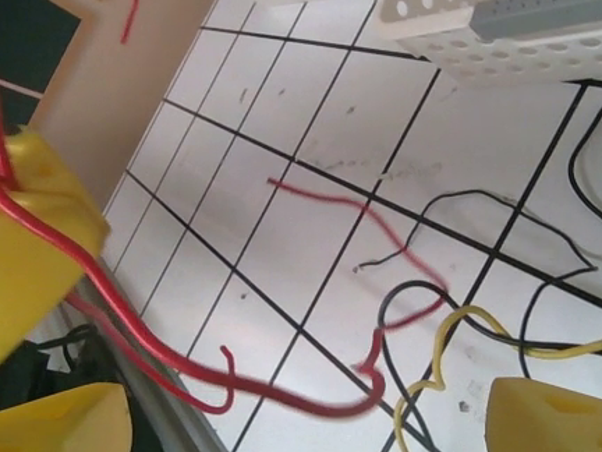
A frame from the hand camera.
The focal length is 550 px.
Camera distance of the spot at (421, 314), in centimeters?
30.6cm, roughly.
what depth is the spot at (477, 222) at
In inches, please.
I'd estimate 11.8in.
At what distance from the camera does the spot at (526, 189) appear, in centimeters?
I'd estimate 28.5cm.
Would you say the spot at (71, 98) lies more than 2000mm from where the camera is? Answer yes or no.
no
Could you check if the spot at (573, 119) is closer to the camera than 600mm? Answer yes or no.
yes
